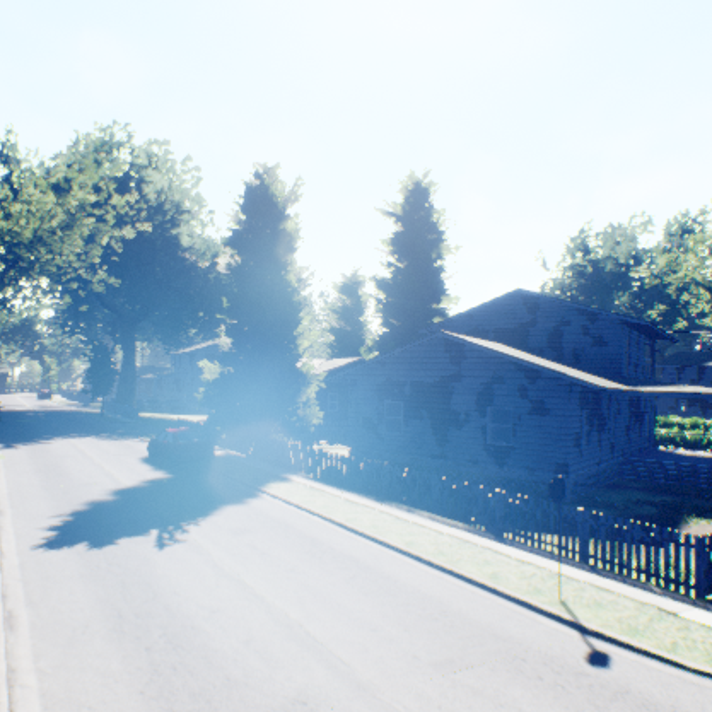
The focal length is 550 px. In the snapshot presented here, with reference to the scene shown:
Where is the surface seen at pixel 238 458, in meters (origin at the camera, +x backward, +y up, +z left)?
(-28.31, -5.37, 6.32)

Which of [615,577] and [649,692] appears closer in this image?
[649,692]

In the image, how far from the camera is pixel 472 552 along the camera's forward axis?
14.0m

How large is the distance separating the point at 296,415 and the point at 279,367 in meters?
3.67

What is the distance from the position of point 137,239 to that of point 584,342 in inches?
1528

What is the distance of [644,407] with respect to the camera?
35.9m

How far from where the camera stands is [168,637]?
8363 millimetres

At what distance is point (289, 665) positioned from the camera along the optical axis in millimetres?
7912

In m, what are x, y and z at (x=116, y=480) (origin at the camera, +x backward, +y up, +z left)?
(-20.69, -4.92, 9.50)

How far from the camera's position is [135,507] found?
1650 cm

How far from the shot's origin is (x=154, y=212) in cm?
5431

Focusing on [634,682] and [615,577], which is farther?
[615,577]

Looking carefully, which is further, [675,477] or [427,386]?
[675,477]

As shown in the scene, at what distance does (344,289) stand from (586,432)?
41.1 m

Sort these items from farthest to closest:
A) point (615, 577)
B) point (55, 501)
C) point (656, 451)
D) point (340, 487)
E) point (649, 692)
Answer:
1. point (656, 451)
2. point (340, 487)
3. point (55, 501)
4. point (615, 577)
5. point (649, 692)

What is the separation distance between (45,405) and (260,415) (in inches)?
2185

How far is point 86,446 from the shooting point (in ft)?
99.7

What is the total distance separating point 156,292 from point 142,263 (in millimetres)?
3421

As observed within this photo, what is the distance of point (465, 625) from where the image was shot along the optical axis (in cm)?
985

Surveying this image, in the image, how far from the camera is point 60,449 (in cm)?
2837

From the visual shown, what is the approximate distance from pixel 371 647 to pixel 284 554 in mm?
4775

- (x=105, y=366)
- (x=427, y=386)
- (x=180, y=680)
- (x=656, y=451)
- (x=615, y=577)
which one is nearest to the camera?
(x=180, y=680)

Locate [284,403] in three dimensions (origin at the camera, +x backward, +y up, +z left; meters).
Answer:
(-26.98, -2.36, 3.70)
